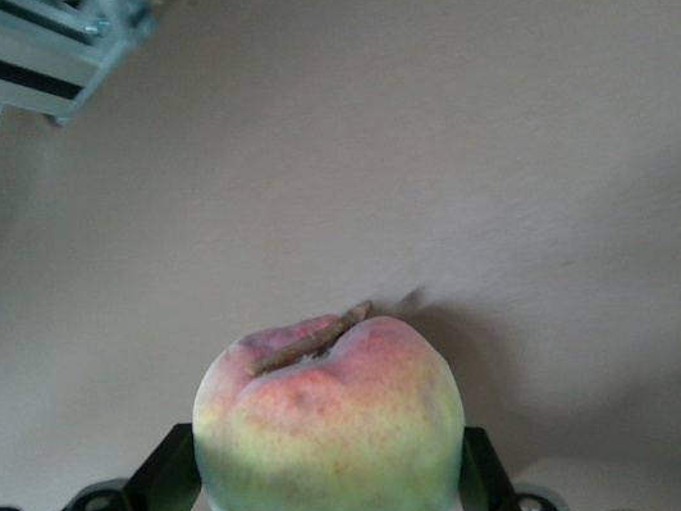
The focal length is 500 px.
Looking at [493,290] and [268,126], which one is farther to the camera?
[268,126]

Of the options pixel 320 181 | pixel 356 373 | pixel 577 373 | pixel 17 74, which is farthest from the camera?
pixel 17 74

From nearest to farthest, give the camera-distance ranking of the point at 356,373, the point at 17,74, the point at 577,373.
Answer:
the point at 356,373 → the point at 577,373 → the point at 17,74

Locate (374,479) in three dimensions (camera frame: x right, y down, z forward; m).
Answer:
(0.008, 0.054, 0.119)

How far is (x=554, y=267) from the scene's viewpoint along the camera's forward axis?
162 millimetres

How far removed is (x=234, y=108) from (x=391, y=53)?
0.078 meters

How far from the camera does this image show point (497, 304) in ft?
0.561

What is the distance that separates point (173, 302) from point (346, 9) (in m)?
0.155

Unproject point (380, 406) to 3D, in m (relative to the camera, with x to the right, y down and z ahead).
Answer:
(0.010, 0.039, 0.125)

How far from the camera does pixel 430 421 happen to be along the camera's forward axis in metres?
0.129

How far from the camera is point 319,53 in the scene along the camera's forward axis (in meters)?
0.209

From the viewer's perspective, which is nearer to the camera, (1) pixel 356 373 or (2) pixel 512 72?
(1) pixel 356 373

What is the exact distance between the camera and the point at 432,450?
126 millimetres

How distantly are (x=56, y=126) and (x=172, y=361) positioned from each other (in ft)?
0.513

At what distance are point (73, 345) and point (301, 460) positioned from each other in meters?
0.209

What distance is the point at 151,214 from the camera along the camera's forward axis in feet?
0.831

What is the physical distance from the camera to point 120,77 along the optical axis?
0.267 meters

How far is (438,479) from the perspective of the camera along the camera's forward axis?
12.7 centimetres

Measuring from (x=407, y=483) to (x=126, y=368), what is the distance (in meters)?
0.186

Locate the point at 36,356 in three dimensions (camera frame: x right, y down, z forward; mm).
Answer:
(-176, 59, 293)

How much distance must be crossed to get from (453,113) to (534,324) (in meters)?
0.081

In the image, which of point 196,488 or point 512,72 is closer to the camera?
point 196,488

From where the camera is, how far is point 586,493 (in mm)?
155
